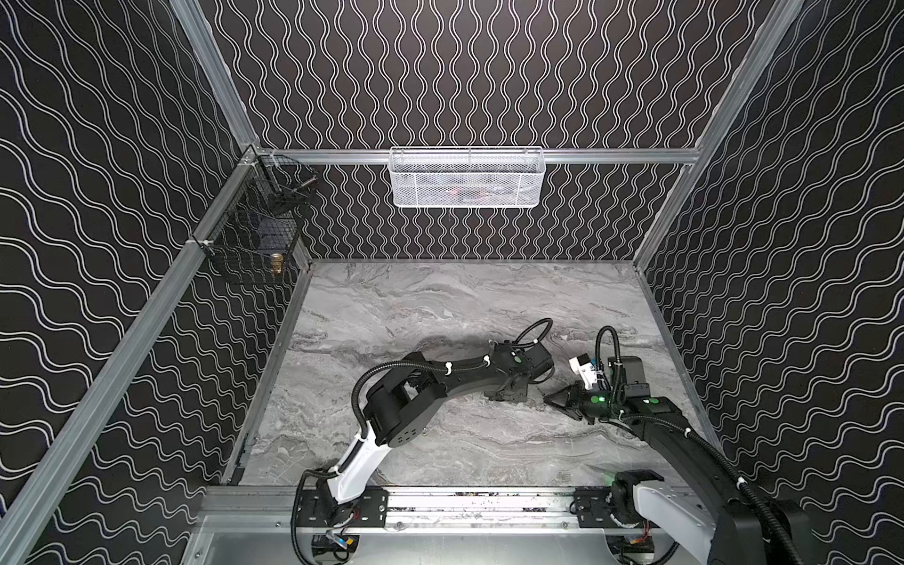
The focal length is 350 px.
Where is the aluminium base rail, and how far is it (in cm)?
(291, 512), 71.8 cm
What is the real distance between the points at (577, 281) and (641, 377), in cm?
54.2
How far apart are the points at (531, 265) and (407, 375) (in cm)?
79.6
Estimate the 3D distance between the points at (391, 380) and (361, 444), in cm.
12.1
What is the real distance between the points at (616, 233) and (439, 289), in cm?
62.2
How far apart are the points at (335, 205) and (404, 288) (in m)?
0.33
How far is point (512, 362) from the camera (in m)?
0.68
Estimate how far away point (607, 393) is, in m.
0.73
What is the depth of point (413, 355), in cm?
55.7
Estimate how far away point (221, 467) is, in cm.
84.0
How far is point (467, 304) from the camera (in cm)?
111.2
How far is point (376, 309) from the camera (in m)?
1.10
